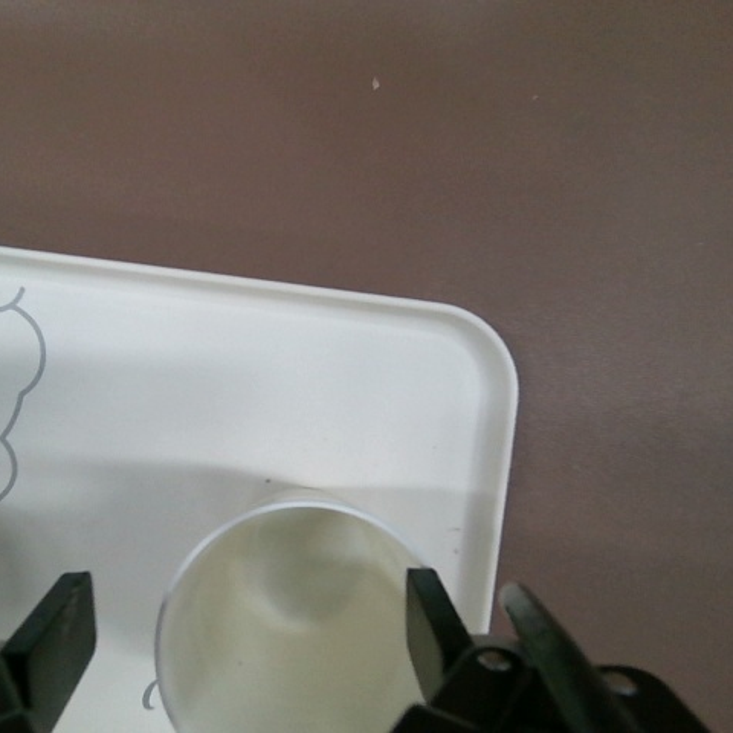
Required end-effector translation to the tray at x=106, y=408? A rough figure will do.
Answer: left: 6 cm, then up: 4 cm, then forward: 8 cm
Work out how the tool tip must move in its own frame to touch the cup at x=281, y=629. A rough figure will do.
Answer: right: 1 cm, then down: 4 cm, then forward: 4 cm
